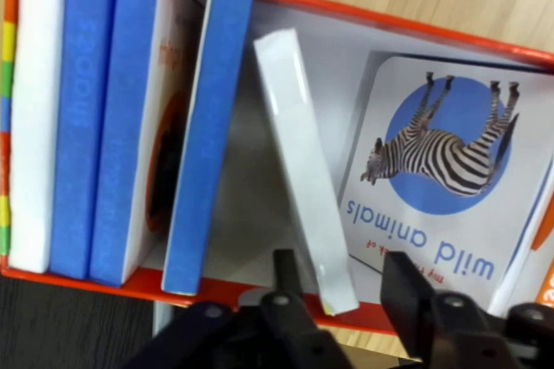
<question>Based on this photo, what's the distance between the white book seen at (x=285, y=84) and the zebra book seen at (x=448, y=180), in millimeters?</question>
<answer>Just about 92mm.</answer>
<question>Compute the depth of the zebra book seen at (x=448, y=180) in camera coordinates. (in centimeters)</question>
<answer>19.2cm from the camera.</answer>
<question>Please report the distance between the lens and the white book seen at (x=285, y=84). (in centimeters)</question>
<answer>Close to 13.9cm.</answer>
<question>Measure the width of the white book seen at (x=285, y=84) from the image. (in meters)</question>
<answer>Approximately 0.014m.</answer>
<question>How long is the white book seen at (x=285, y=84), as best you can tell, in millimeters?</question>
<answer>Roughly 99mm.</answer>
